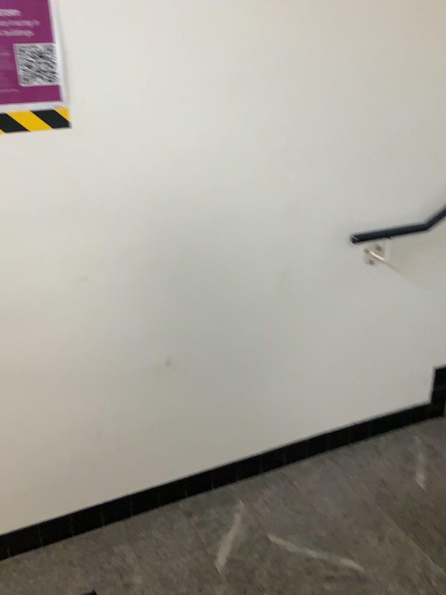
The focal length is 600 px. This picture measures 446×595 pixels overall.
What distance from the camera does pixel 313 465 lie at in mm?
2263

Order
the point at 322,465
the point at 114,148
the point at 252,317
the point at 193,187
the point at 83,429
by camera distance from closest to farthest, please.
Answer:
the point at 114,148 < the point at 193,187 < the point at 83,429 < the point at 252,317 < the point at 322,465

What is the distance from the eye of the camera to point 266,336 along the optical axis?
80.3 inches

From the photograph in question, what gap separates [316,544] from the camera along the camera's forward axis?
1.91m

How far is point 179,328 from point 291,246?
45cm

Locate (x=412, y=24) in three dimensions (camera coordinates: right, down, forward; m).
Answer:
(0.59, -0.85, 1.85)

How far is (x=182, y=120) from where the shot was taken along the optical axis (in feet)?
5.41

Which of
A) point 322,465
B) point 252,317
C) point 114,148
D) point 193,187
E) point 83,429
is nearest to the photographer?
point 114,148

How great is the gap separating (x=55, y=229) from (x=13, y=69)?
41 centimetres

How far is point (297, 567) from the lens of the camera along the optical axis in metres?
1.83

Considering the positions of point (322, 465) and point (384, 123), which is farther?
point (322, 465)

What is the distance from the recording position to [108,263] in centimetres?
171

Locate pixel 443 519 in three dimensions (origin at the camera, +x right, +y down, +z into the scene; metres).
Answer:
(0.73, 0.74, 2.00)

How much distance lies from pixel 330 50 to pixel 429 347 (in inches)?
49.1

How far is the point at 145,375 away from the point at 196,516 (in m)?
0.53

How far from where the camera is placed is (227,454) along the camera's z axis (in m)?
2.15

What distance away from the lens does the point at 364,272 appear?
2.13 metres

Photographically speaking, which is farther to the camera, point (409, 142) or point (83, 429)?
point (409, 142)

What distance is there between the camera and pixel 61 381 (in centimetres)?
177

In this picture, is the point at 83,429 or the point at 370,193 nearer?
the point at 83,429

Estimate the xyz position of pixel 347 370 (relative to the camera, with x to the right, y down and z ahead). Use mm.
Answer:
(472, 275, 2266)

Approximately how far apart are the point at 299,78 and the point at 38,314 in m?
1.02

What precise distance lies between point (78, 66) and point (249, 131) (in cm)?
52
